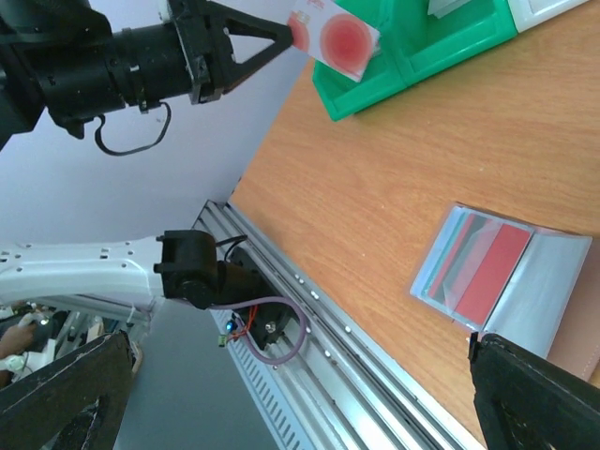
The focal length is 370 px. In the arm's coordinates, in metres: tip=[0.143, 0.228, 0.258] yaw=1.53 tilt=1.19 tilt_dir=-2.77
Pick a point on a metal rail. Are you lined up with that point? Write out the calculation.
Metal rail: at (309, 300)
Where the gripper would land if it went straight down: (569, 417)
Offset right in the image: about -0.240 m
Offset up in the image: about 0.144 m
Image right, in the arm's axes = (cos(yaw), sin(yaw)) = (cos(1.53), sin(1.53)) = (0.041, 0.999)
Image up, in the arm's axes = (-sin(yaw), cos(yaw)) = (-0.999, 0.041)
Move = offset right * image right + offset up * image up = -0.240 * (0.041, 0.999) + 0.144 * (-0.999, 0.041) = (-0.154, -0.234) m
Target = tip + move = (0.143, 0.228) + (-0.154, -0.234) = (-0.011, -0.006) m
Length of the move = sqrt((-0.154)^2 + (-0.234)^2) = 0.280 m
Lined up (within 0.02 m)? 0.280 >= 0.02, so no
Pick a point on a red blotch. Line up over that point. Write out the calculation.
Red blotch: at (336, 35)
Where the gripper would land if it went straight down: (569, 417)
Offset right in the image: about -0.046 m
Offset up in the image: about 0.307 m
Image right, in the arm's axes = (cos(yaw), sin(yaw)) = (cos(1.53), sin(1.53)) = (0.041, 0.999)
Image up, in the arm's axes = (-sin(yaw), cos(yaw)) = (-0.999, 0.041)
Move = offset right * image right + offset up * image up = -0.046 * (0.041, 0.999) + 0.307 * (-0.999, 0.041) = (-0.309, -0.033) m
Target = tip + move = (0.143, 0.228) + (-0.309, -0.033) = (-0.166, 0.195) m
Length of the move = sqrt((-0.309)^2 + (-0.033)^2) = 0.311 m
Already lined up (within 0.02 m)? 0.311 >= 0.02, so no
